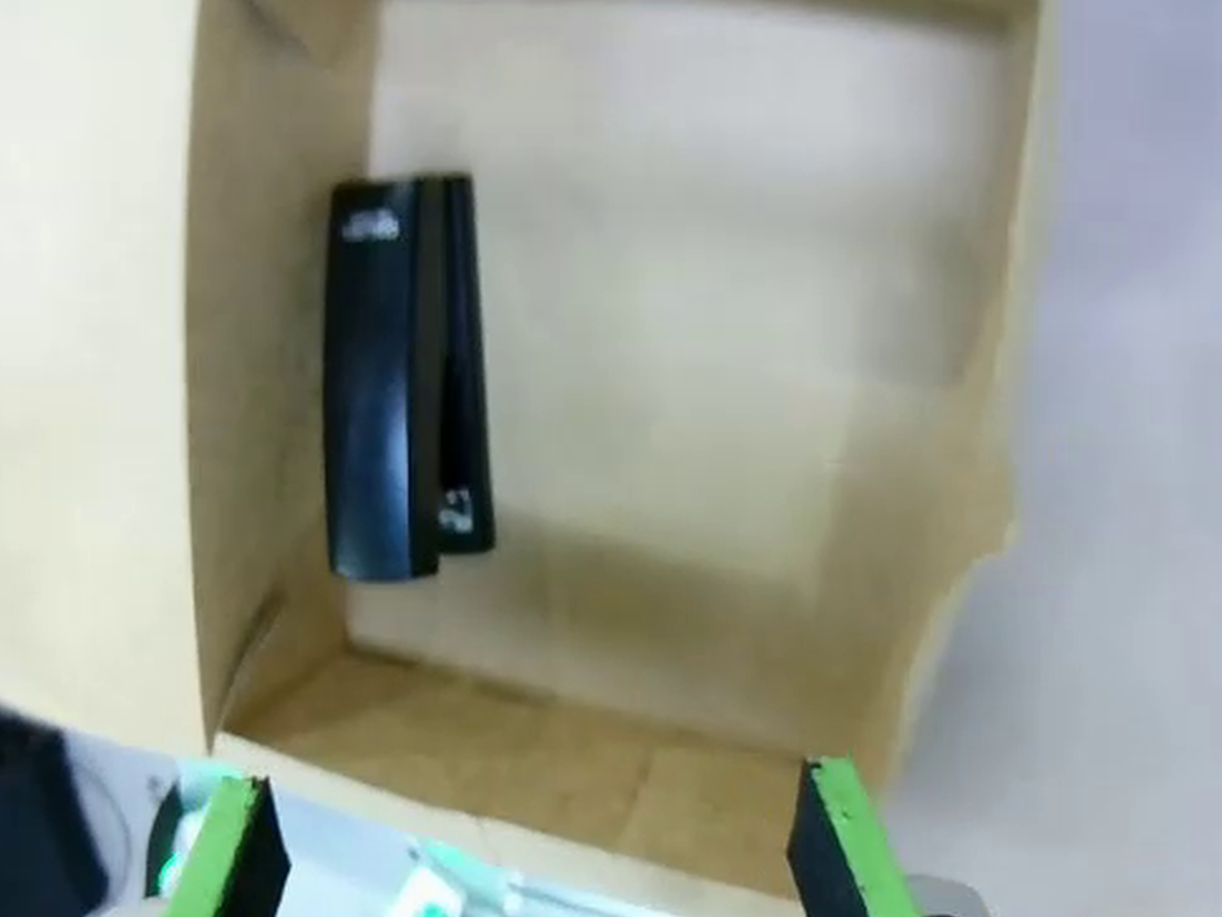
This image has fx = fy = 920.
From the lens, the black stapler is about 240mm away.
The estimated length of the black stapler is 108mm.
